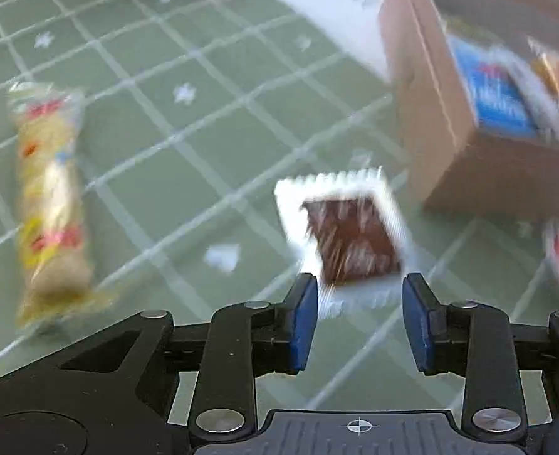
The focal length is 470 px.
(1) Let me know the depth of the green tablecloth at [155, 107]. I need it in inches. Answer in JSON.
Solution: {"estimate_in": 9.9}
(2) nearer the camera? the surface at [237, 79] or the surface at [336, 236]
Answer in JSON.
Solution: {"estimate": "surface at [336, 236]"}
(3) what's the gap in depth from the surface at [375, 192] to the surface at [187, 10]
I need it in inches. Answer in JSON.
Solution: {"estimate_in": 2.3}
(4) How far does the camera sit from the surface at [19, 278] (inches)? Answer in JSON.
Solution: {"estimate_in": 7.3}
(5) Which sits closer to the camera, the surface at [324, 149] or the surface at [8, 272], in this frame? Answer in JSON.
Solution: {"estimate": "surface at [8, 272]"}
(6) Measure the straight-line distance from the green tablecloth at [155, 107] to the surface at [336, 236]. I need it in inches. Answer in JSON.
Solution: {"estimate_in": 4.9}
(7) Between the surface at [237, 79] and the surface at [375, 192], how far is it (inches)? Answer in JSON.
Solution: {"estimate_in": 4.3}
